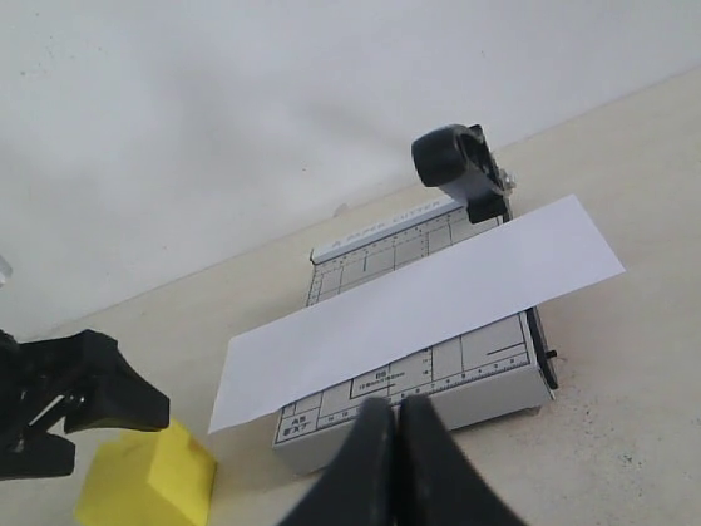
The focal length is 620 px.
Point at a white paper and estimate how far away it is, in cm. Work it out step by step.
Pixel: (549, 251)
Opposite edges: (221, 384), (598, 233)
Apparent size = √((598 - 221)² + (384 - 233)²) = 406 px
Actual size ≈ 30.0 cm
Depth = focal length · actual size / apparent size = 620 · 30.0 / 406 = 45.8 cm
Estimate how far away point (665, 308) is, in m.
0.39
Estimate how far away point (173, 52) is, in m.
0.62
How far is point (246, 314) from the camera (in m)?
0.65
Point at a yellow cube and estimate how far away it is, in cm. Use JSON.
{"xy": [146, 495], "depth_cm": 39.4}
